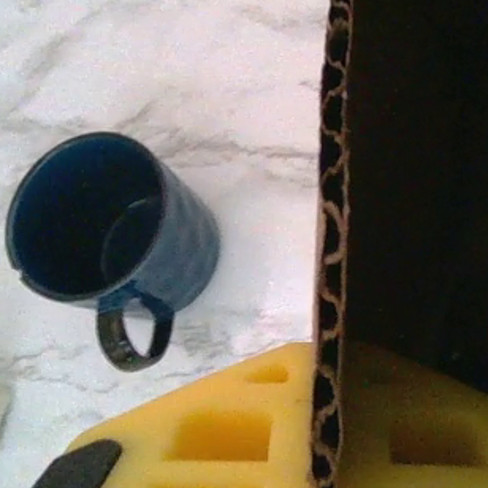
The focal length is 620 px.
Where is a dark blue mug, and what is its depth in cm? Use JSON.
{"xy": [108, 235], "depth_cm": 39.0}
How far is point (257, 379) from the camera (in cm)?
7.9
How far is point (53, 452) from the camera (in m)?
0.359
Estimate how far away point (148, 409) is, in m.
0.071
